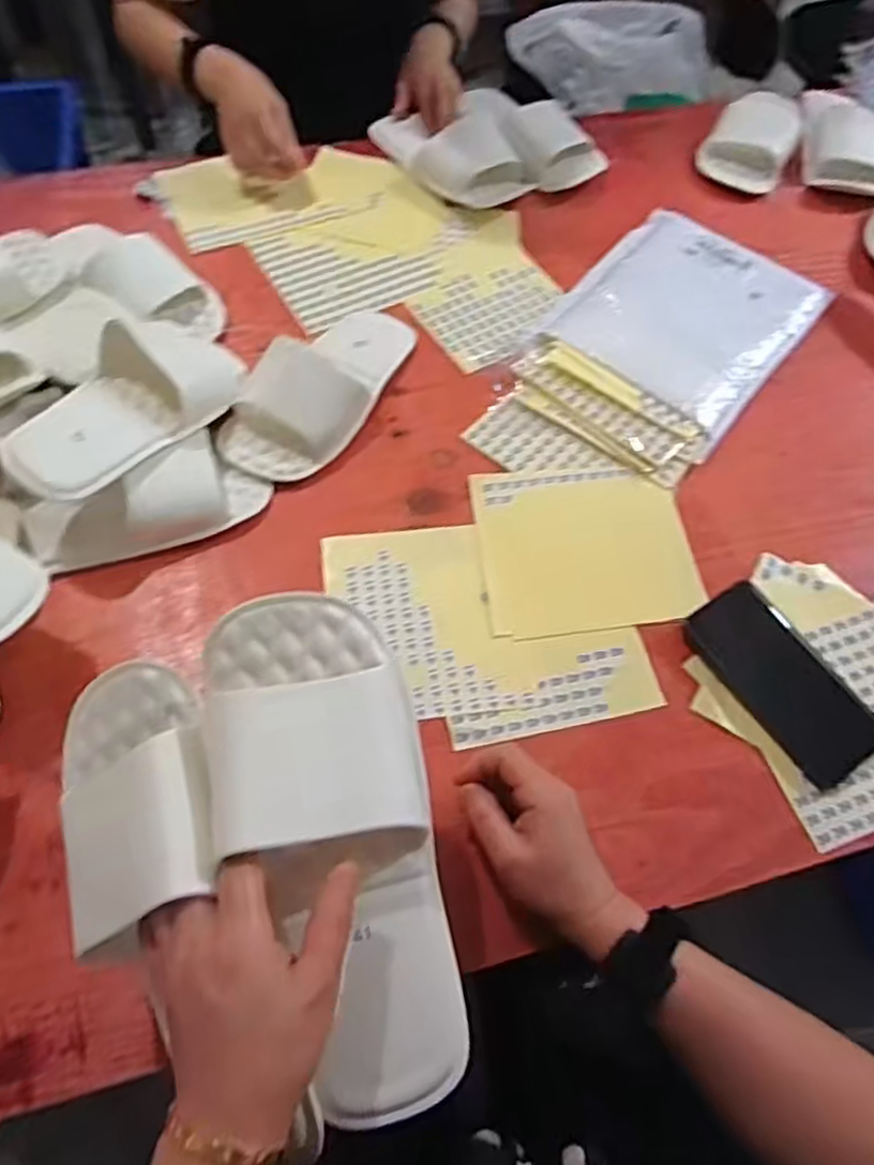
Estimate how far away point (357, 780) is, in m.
0.368
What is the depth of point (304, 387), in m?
0.661
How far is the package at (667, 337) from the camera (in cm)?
77.9
